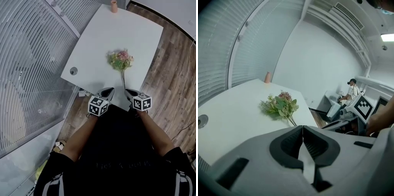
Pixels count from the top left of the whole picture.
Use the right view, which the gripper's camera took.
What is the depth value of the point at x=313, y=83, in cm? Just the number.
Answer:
164.4
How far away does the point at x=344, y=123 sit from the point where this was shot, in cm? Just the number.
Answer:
12.1
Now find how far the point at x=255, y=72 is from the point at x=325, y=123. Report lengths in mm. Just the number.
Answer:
2109
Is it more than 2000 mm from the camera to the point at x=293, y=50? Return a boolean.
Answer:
false
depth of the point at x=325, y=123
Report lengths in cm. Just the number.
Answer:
165.2
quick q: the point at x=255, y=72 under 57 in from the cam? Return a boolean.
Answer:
true
